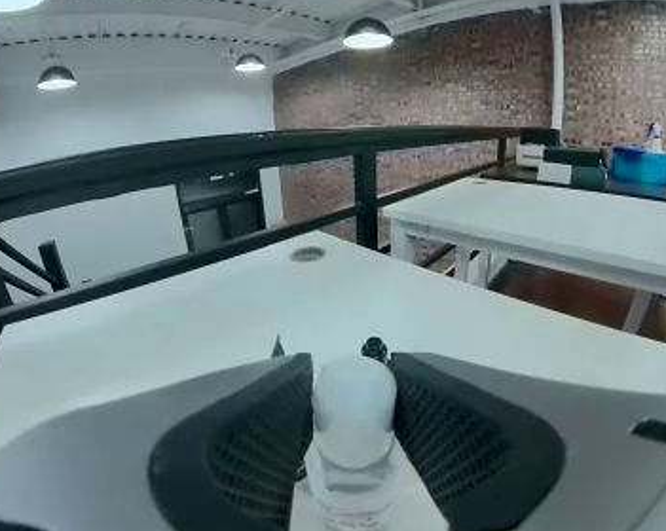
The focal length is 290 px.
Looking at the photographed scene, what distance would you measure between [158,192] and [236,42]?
3.231 metres

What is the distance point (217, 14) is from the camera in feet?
9.357

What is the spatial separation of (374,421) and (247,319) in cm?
29.0

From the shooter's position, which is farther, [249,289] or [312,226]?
[312,226]

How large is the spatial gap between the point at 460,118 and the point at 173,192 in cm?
502.2

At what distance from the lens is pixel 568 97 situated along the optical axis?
2197mm

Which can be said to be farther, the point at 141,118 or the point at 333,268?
the point at 141,118

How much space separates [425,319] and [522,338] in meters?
0.113

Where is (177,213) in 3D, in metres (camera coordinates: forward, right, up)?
(5.075, -2.988, 0.911)

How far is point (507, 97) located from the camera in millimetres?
2677

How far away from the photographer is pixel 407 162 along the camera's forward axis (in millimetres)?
4104

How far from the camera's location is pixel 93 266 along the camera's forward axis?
4.229m

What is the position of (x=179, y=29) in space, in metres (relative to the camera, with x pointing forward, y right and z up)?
(3.561, -2.751, 3.926)

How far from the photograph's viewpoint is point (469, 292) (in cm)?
37.9

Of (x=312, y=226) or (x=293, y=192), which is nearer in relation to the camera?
(x=312, y=226)

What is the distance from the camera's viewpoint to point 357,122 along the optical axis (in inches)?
174.61

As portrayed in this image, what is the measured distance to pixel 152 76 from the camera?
3.896 m

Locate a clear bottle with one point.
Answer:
(351, 467)
